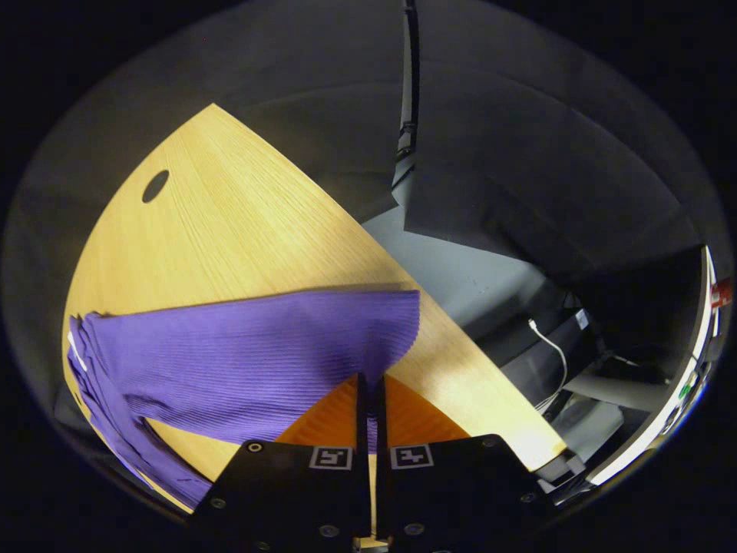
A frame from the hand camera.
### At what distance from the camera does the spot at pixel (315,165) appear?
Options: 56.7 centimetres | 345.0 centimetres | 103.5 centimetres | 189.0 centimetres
56.7 centimetres

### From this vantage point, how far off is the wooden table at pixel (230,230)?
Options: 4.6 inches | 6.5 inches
6.5 inches

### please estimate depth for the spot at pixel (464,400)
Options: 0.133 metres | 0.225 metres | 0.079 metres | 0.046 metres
0.133 metres

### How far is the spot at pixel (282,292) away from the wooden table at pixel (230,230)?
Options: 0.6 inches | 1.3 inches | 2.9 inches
2.9 inches

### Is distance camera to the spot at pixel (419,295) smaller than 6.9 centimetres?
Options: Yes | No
No

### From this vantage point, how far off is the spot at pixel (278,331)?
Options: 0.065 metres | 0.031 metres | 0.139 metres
0.139 metres

